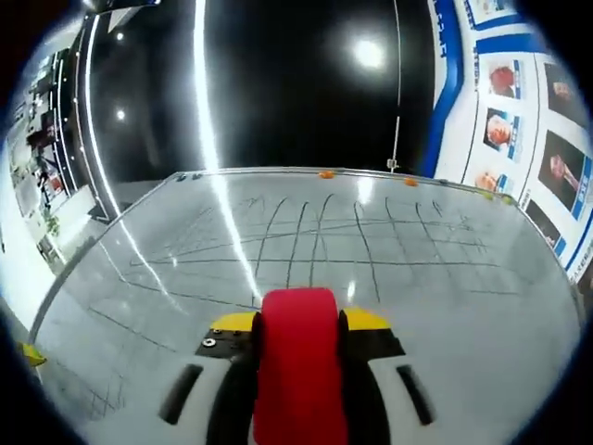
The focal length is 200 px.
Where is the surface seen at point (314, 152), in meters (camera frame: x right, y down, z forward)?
(0.155, -0.689, 1.749)

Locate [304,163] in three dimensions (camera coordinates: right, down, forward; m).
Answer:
(0.060, -0.601, 1.832)

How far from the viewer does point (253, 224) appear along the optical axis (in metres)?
0.23

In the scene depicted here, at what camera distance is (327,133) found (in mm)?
1618

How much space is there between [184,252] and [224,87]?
6.336 ft

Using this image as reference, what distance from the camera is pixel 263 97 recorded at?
148.5cm

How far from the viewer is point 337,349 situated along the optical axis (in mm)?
85

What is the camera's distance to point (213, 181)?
14.31 inches

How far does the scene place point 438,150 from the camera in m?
1.04

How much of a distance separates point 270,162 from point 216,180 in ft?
5.29

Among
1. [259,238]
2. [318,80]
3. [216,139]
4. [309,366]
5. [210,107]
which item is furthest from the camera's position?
[216,139]

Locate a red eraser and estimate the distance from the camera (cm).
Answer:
(298, 362), 8.0 cm

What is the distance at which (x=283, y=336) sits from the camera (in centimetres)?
9.2

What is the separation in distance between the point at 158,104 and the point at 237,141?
4.332 feet

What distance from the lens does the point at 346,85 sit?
1319 mm

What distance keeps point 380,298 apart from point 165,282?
0.20 m

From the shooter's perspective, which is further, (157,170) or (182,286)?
(157,170)

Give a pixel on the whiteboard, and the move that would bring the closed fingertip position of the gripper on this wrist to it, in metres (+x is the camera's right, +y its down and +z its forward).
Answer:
[417,269], offset (0.100, -0.014, 0.027)

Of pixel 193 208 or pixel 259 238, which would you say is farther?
pixel 193 208
